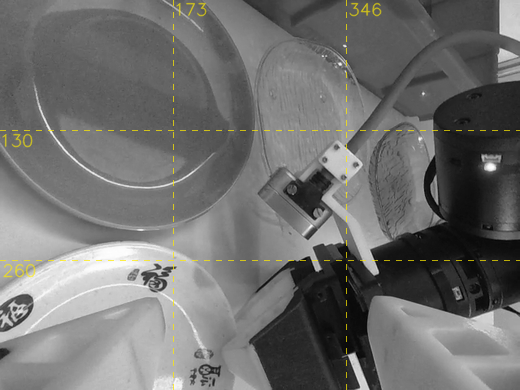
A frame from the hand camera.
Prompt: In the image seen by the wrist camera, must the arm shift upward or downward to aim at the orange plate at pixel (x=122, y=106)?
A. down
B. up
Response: B. up

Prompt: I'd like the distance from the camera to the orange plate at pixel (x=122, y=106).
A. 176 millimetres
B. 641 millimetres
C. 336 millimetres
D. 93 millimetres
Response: A. 176 millimetres

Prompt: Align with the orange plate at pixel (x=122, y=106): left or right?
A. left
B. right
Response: A. left

